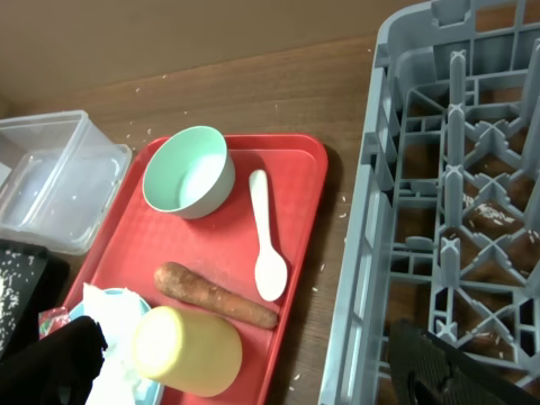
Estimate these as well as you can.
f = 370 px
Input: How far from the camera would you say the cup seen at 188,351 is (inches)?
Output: 10.9 inches
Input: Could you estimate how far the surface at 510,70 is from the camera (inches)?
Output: 13.8 inches
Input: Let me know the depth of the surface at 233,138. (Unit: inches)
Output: 18.3 inches
